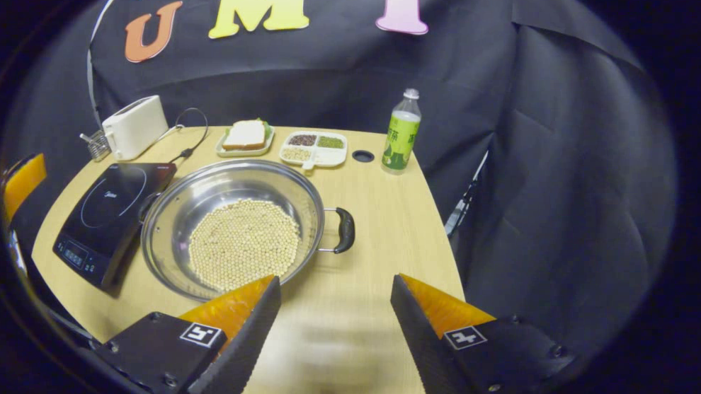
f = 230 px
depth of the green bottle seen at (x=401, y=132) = 43.7 centimeters
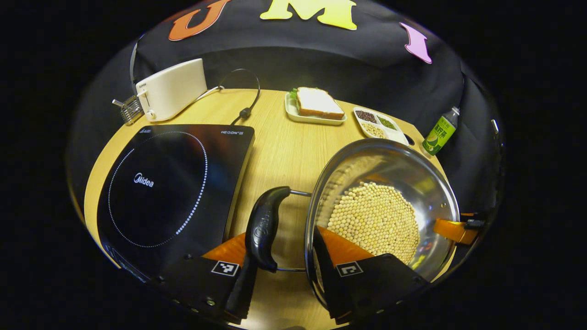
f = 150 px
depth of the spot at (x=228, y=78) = 42.0 centimeters
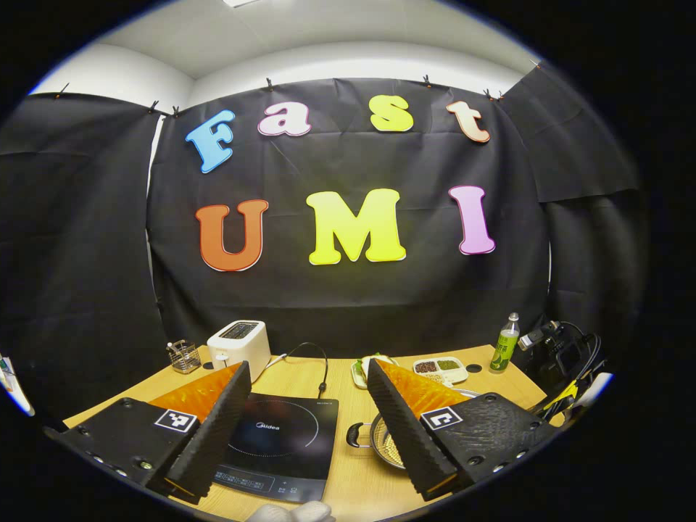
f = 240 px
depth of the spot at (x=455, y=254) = 80.7 centimeters
